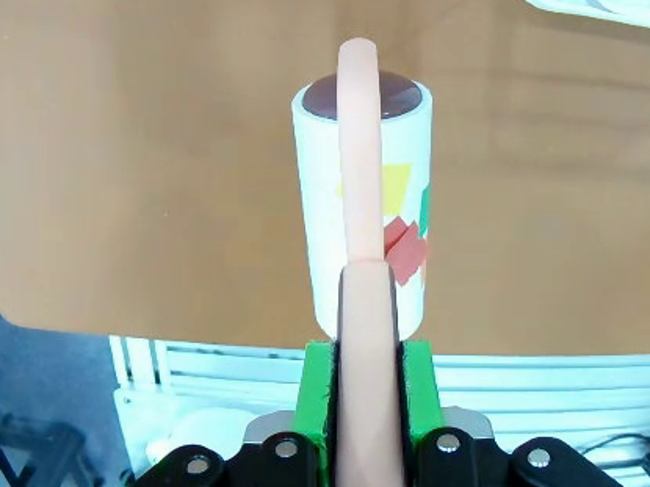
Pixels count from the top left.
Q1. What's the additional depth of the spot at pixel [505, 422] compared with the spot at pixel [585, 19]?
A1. 25.0 cm

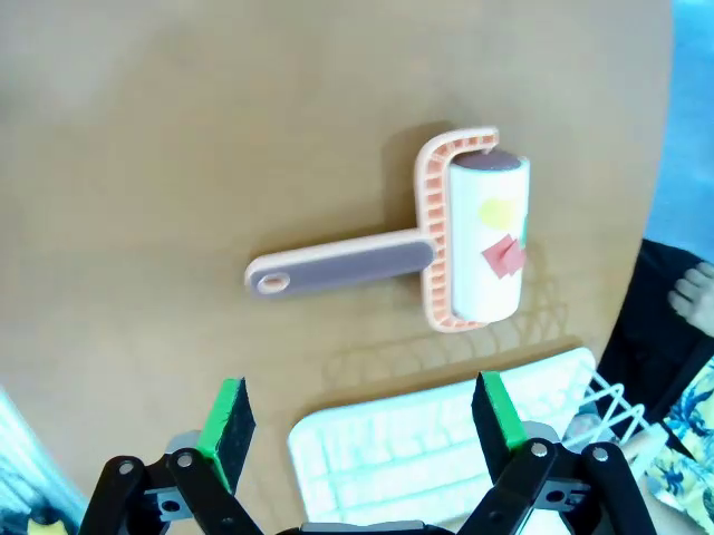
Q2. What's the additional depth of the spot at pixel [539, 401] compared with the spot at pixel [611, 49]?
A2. 15.0 cm

